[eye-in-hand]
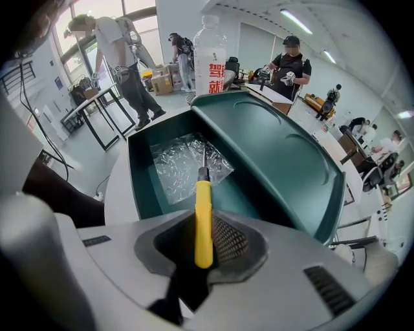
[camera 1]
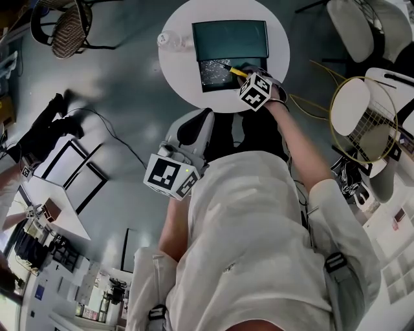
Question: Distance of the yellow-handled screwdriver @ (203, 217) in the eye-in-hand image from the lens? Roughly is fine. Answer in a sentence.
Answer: The camera sees the yellow-handled screwdriver @ (203, 217) in the eye-in-hand image at a depth of 0.09 m.

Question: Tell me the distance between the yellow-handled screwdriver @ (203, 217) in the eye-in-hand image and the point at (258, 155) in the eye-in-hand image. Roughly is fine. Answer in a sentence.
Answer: The Euclidean distance from the yellow-handled screwdriver @ (203, 217) in the eye-in-hand image to the point at (258, 155) in the eye-in-hand image measures 0.09 m.

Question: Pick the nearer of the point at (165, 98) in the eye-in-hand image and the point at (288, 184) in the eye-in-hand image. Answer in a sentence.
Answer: Of the point at (165, 98) in the eye-in-hand image and the point at (288, 184) in the eye-in-hand image, nearest the camera position is the point at (288, 184) in the eye-in-hand image.

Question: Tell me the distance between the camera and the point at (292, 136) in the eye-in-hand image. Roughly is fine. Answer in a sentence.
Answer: As far as I can tell, the point at (292, 136) in the eye-in-hand image is 0.11 m from the camera.

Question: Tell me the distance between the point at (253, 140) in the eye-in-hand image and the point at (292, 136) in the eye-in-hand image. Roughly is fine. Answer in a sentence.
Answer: The point at (253, 140) in the eye-in-hand image and the point at (292, 136) in the eye-in-hand image sit about 0.07 m from each other.

